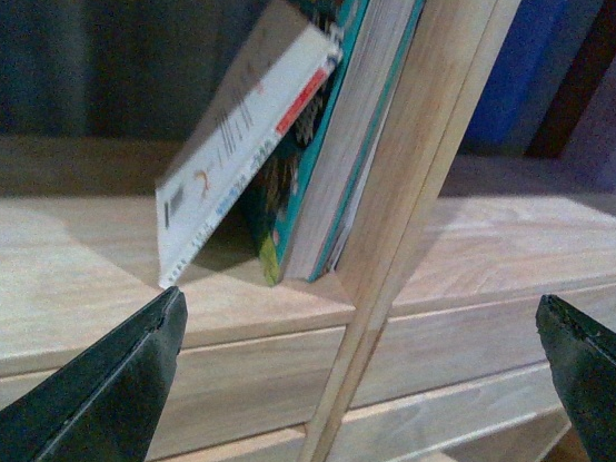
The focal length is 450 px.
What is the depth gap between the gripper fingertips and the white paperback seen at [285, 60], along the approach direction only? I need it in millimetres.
228mm.
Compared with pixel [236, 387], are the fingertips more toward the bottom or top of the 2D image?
Top.
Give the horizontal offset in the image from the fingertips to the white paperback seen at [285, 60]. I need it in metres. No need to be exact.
Left: 0.03m.
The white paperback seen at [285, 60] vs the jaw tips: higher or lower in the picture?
Higher.
